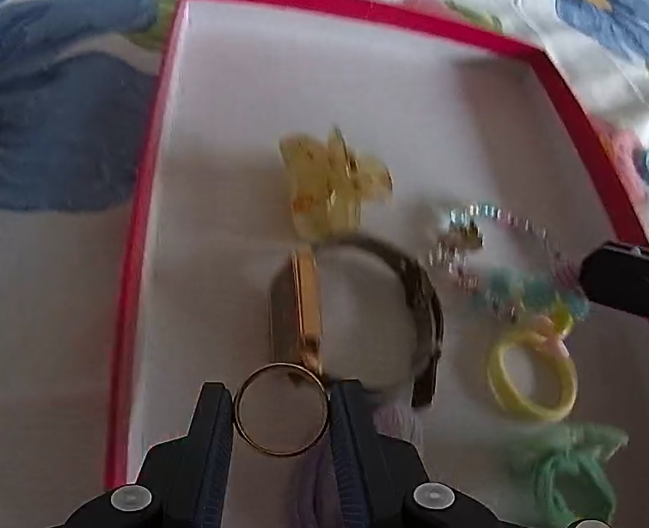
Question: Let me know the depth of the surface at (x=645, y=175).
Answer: around 331 mm

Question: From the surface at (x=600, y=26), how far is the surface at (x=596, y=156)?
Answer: around 311 mm

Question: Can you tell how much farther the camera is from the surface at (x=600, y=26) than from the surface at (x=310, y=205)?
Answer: around 269 mm

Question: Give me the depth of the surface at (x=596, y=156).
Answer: around 261 mm

